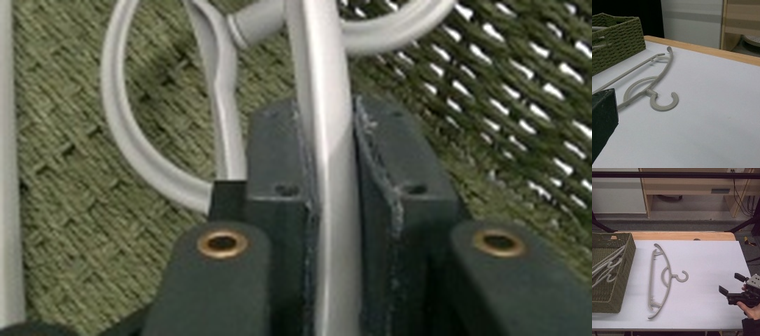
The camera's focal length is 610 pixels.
- Estimate depth: the spot at pixel [382, 279]. (in cm)
- about 8.2 centimetres
- Estimate the extra distance from the camera to the spot at pixel [384, 87] compared with the spot at pixel [226, 198]. (in cm)
- about 19.2 centimetres
- What's the as-the-crow-flies distance from the spot at pixel [384, 87] to the spot at pixel [382, 279]? (in cm)
- about 20.5 centimetres
- Camera distance of the spot at pixel [140, 245]? (in cm)
- about 23.0 centimetres
- I'd like the distance from the camera to the spot at pixel [217, 270]. (in cm)
- about 6.8 centimetres
- Give me the range from the camera to the spot at pixel [340, 143]. (in cm)
- about 9.5 centimetres
- How far is the spot at pixel [340, 143] to the spot at pixel [140, 245]? (in cm)
- about 15.4 centimetres
